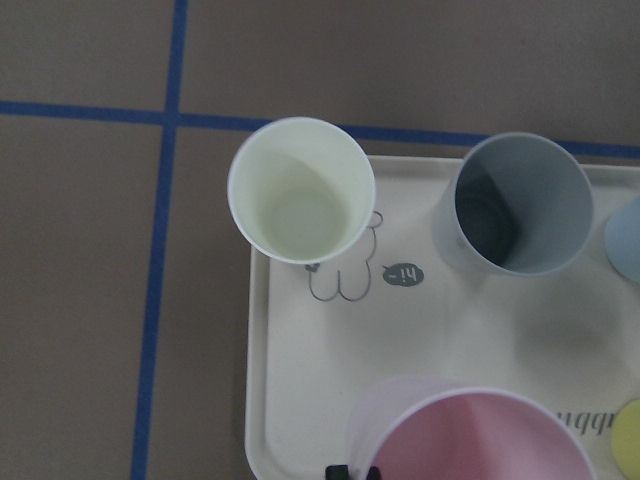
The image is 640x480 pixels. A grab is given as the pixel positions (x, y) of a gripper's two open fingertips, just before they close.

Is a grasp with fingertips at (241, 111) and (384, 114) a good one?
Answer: No

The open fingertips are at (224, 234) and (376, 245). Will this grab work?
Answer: Yes

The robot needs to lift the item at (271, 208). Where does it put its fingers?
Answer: [[226, 182], [381, 191]]

